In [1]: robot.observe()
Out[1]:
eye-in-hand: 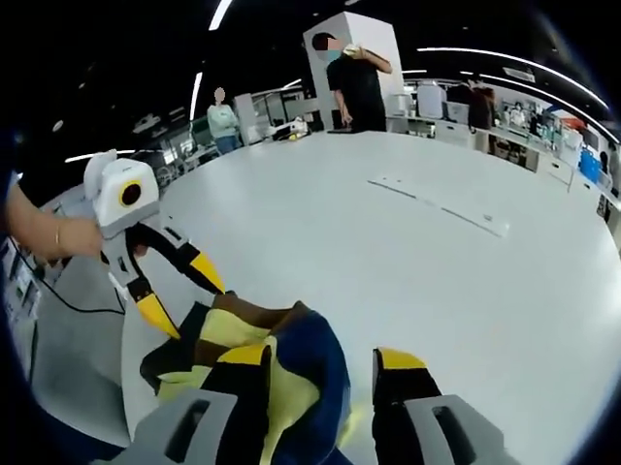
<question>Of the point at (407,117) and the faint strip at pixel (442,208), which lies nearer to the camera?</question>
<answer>faint strip at pixel (442,208)</answer>
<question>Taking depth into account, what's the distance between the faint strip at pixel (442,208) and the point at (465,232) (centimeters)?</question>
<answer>7.1</answer>
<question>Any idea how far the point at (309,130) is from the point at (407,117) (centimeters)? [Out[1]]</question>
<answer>148.3</answer>
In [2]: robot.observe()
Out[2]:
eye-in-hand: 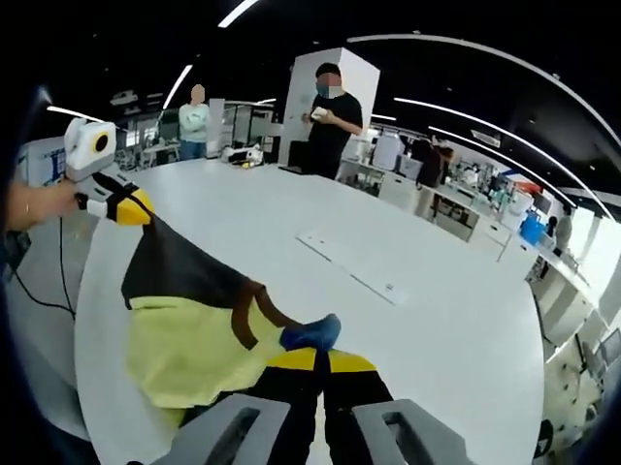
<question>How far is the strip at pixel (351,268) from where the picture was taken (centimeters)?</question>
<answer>43.8</answer>
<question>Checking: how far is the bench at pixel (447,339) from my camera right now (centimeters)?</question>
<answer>28.5</answer>
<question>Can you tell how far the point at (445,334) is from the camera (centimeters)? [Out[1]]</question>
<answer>14.7</answer>
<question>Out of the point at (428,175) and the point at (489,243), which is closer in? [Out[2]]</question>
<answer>point at (489,243)</answer>
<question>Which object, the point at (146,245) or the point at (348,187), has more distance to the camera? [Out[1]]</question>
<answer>point at (348,187)</answer>
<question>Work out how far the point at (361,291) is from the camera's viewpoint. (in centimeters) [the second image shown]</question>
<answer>37.8</answer>
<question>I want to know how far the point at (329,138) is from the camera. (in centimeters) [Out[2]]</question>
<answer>130.2</answer>
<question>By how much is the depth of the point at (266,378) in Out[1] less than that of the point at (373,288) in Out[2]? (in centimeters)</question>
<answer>31.0</answer>
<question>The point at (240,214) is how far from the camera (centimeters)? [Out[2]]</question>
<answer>57.6</answer>
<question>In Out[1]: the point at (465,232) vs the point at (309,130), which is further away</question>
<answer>point at (309,130)</answer>
